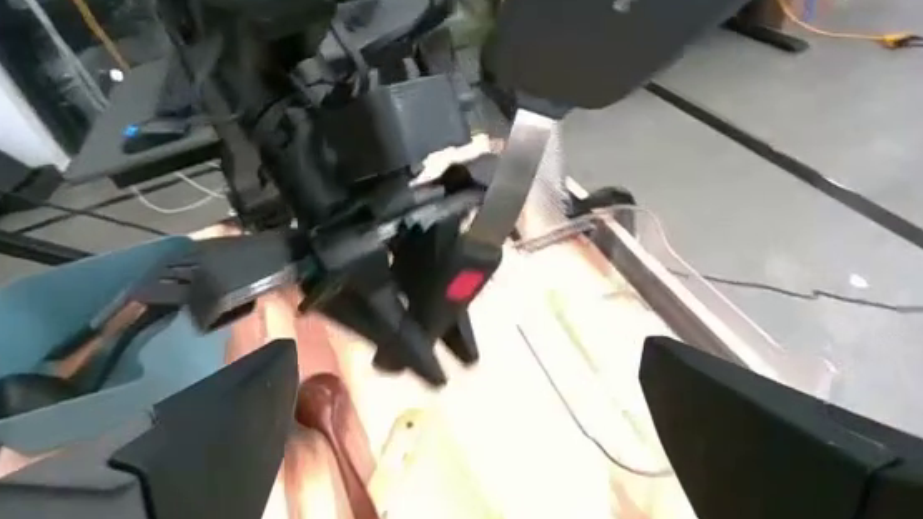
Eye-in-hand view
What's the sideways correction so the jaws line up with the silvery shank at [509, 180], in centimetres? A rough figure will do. 2 cm to the right
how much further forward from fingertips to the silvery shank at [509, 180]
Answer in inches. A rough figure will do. 5 in
